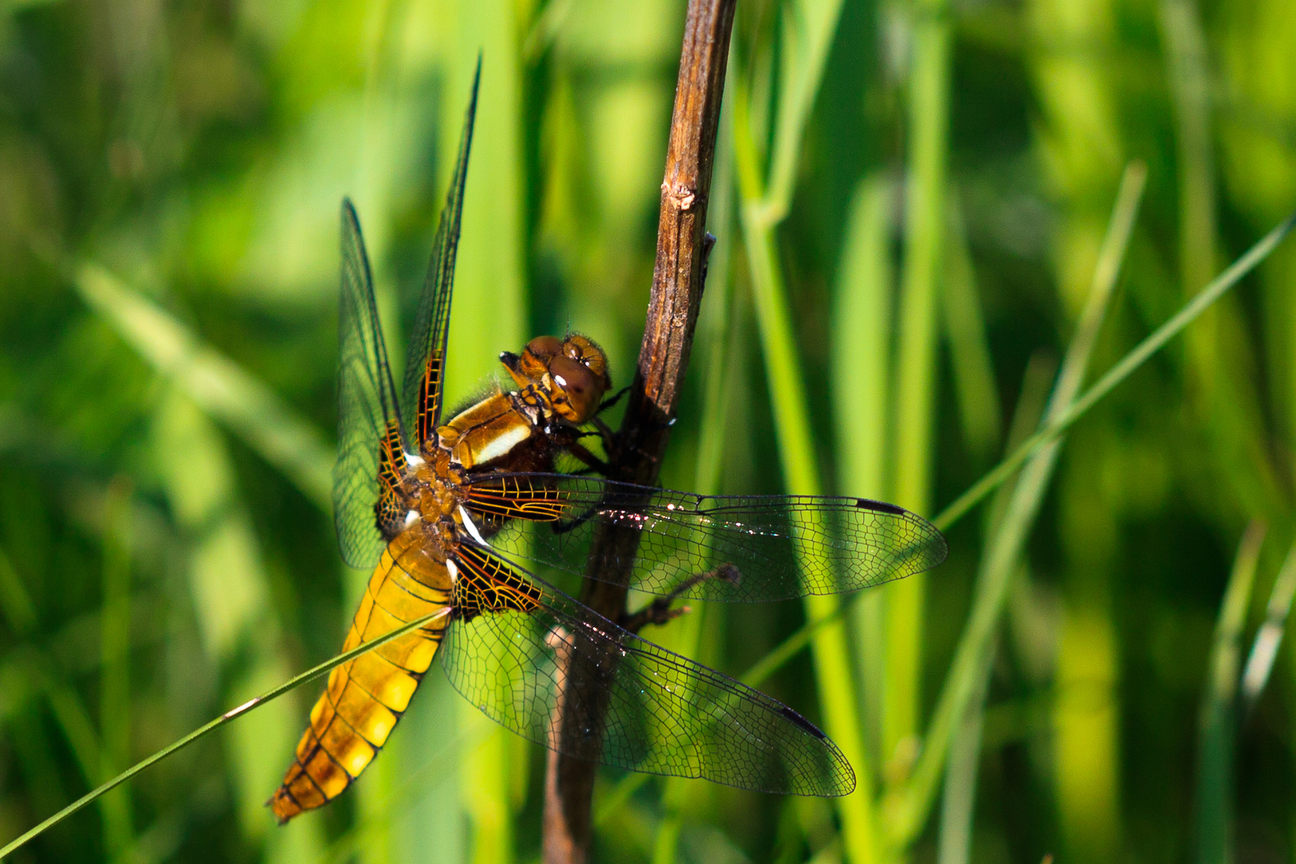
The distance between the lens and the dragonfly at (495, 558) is 85 millimeters.
